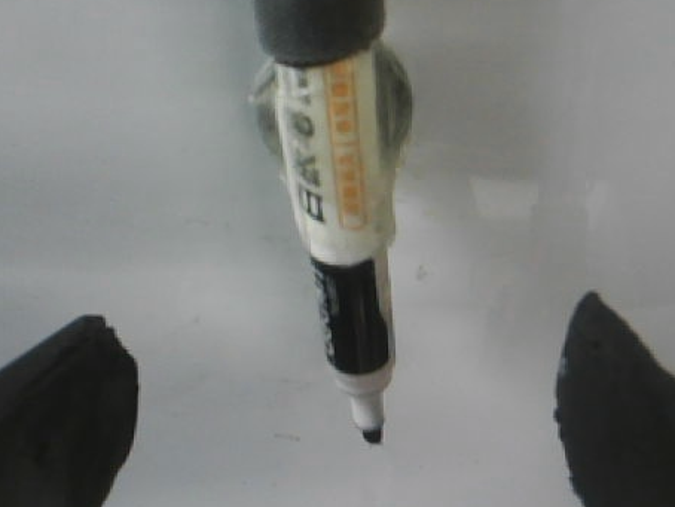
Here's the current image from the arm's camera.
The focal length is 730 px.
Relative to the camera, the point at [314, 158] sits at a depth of 12.3 cm.
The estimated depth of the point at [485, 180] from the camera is 15.9 cm.
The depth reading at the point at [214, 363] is 19.5 cm.
